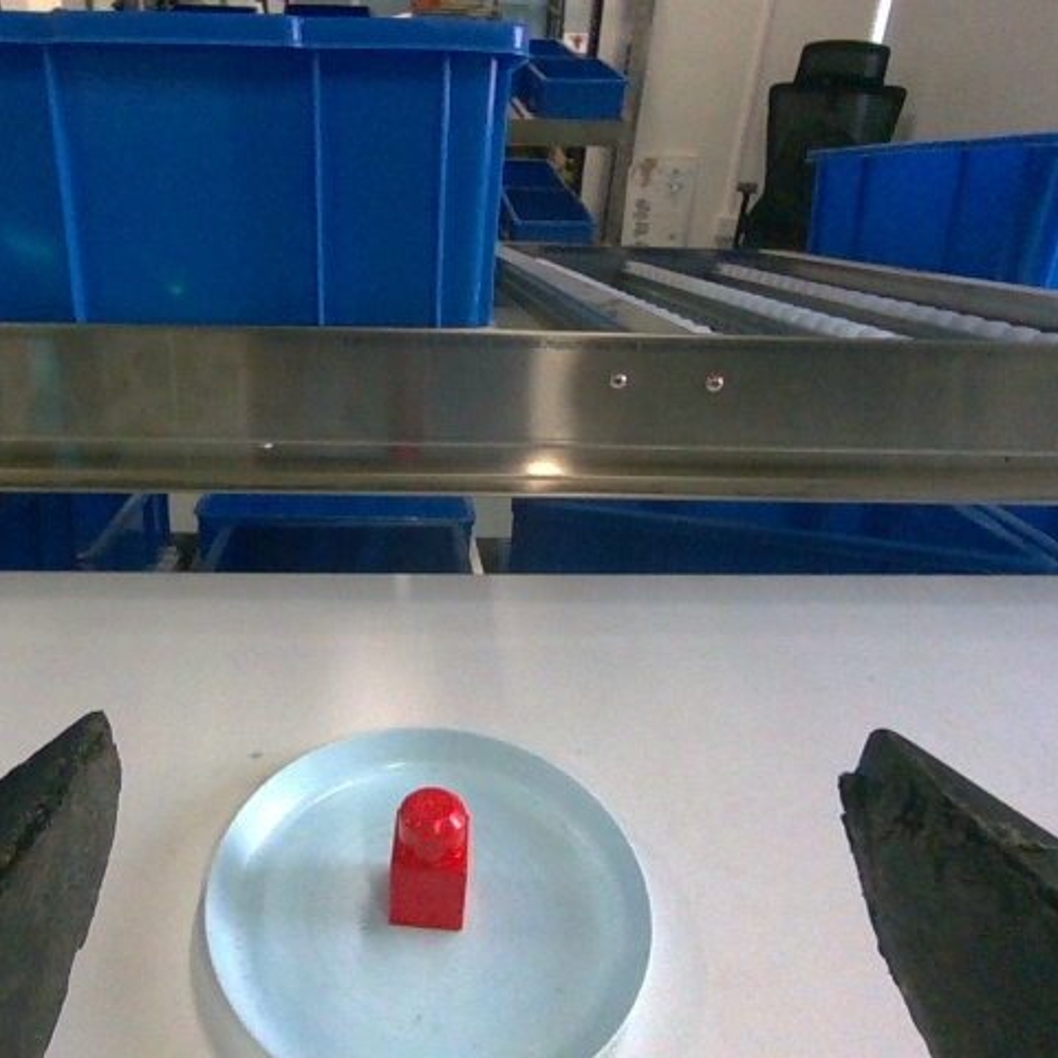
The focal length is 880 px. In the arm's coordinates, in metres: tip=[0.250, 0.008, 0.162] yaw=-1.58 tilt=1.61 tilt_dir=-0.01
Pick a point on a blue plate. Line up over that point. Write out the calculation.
Blue plate: pixel (303, 884)
Spot straight below the gripper: below the picture
Offset right in the picture ≈ -0.051 m
Offset up in the picture ≈ 0.182 m
Picture right, in the arm's axes = (cos(yaw), sin(yaw)) = (cos(-1.58), sin(-1.58)) = (-0.009, -1.000)
Picture up, in the arm's axes = (-sin(yaw), cos(yaw)) = (1.000, -0.009)
Move = offset right × picture right + offset up × picture up = -0.051 × (-0.009, -1.000) + 0.182 × (1.000, -0.009) = (0.182, 0.049) m
New position = tip + move = (0.250, 0.008) + (0.182, 0.049) = (0.432, 0.057) m
Length of the move = √(0.182² + 0.049²) = 0.188 m
Already lined up (within 0.02 m)? 0.188 ≥ 0.02, so no
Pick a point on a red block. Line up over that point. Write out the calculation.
Red block: pixel (430, 856)
Spot straight below the gripper: below the picture
Offset right in the picture ≈ 0.002 m
Offset up in the picture ≈ 0.165 m
Picture right, in the arm's axes = (cos(yaw), sin(yaw)) = (cos(-1.58), sin(-1.58)) = (-0.009, -1.000)
Picture up, in the arm's axes = (-sin(yaw), cos(yaw)) = (1.000, -0.009)
Move = offset right × picture right + offset up × picture up = 0.002 × (-0.009, -1.000) + 0.165 × (1.000, -0.009) = (0.165, -0.003) m
New position = tip + move = (0.250, 0.008) + (0.165, -0.003) = (0.415, 0.005) m
Length of the move = √(0.165² + (-0.003)²) = 0.165 m
Already lined up (within 0.02 m)? 0.165 ≥ 0.02, so no
